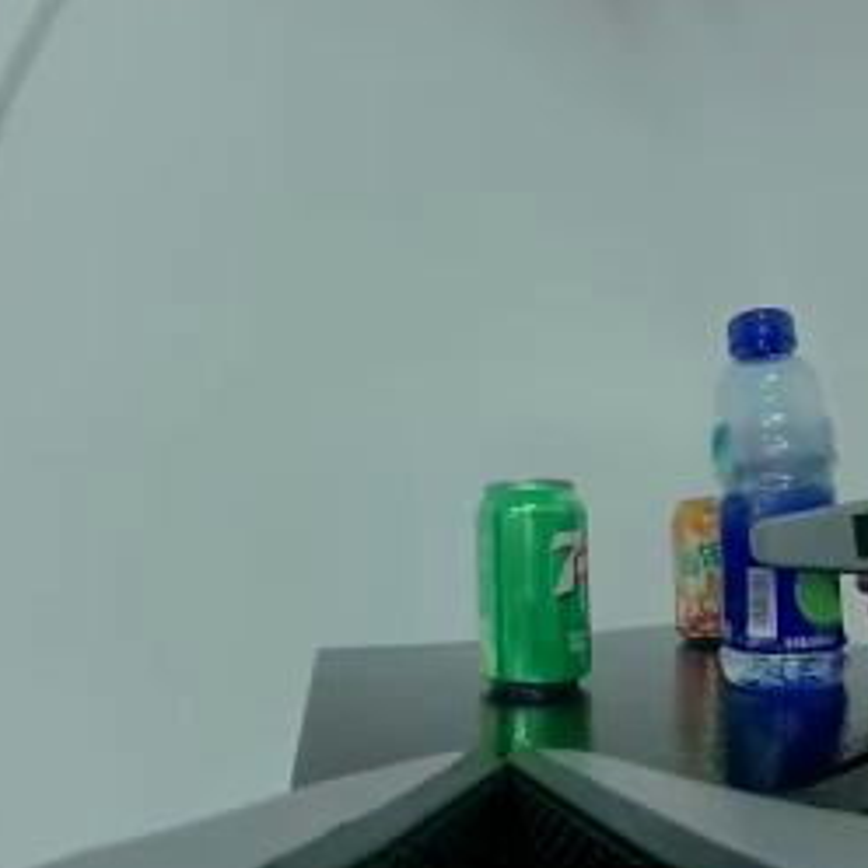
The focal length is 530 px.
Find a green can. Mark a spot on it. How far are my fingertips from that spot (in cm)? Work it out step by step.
Where the fingertips would meet: at (524, 715), depth ≈ 11.0 cm
Green can: at (533, 589), depth ≈ 27.3 cm
Ahead = object depth - fingertip depth = 27.3 - 11.0 = 16.3 cm
Right of the fingertips ≈ 1.6 cm
Down from the fingertips ≈ 0.8 cm
Total distance = sqrt(ahead^2 + right^2 + down^2) = sqrt(16.3^2 + 1.6^2 + 0.8^2) = 16.4 cm
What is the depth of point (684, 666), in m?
0.318
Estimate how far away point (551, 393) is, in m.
0.631
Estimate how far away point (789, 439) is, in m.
0.246
